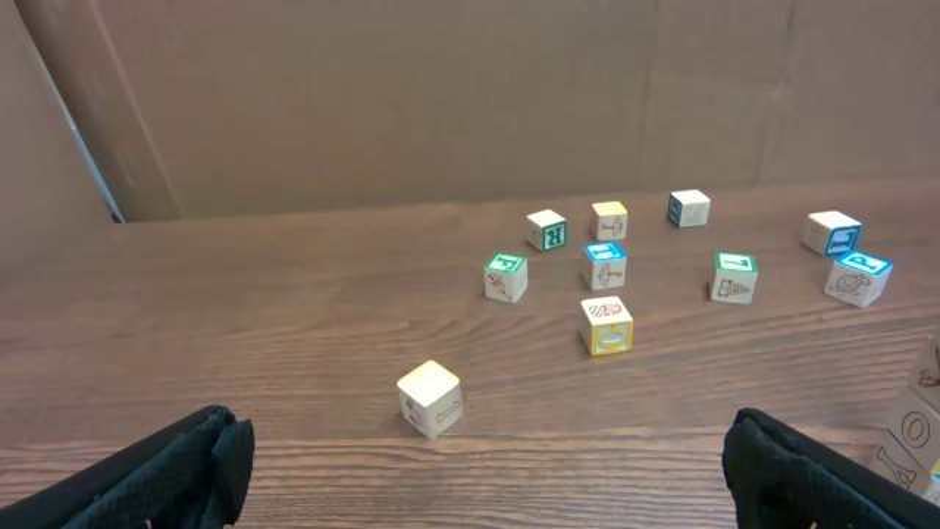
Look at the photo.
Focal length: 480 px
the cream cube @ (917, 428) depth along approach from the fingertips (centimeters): 9.7
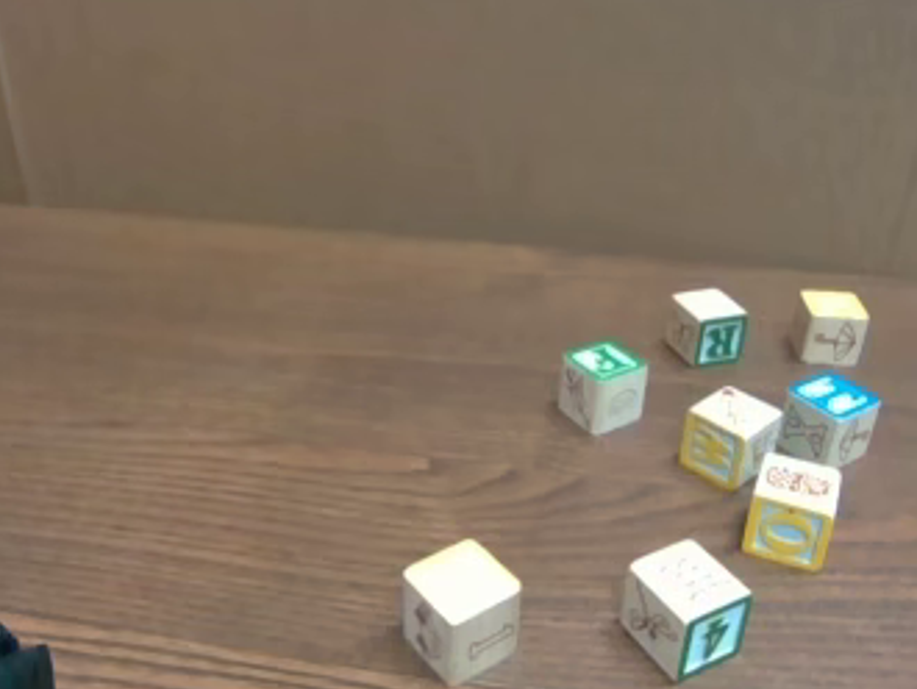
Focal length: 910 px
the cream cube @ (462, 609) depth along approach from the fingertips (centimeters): 15.2
